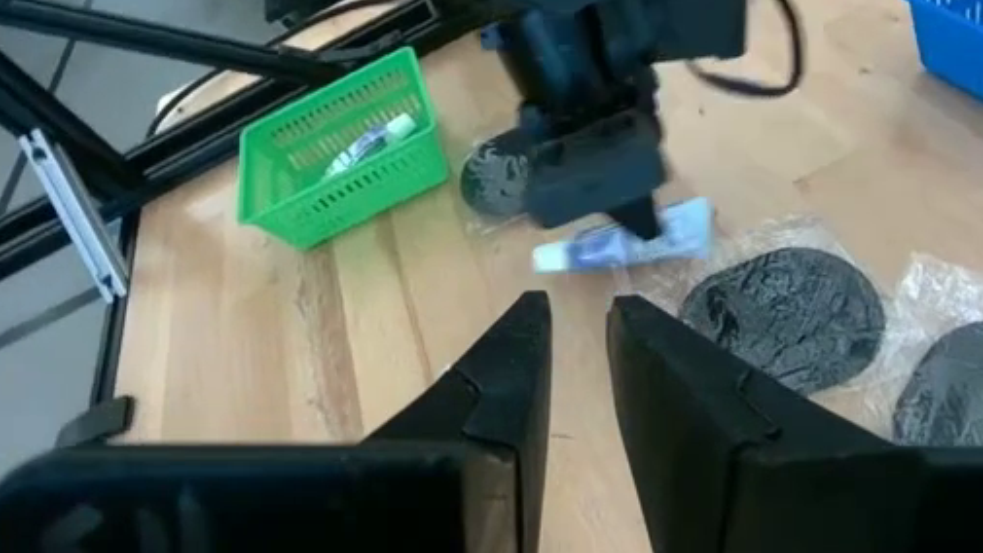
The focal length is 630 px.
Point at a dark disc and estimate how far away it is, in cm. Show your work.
Position in the image: (787, 308)
Endpoints: (726, 269), (871, 357)
Span in pixels = √((871 − 726)² + (357 − 269)²) = 170 px
Real span ≈ 7.9 cm
Depth = focal length × real span / span in pixels = 630 × 7.9 / 170 = 29.3 cm
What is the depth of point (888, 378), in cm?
27.9
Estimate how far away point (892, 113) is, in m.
0.365
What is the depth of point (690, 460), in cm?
7.0
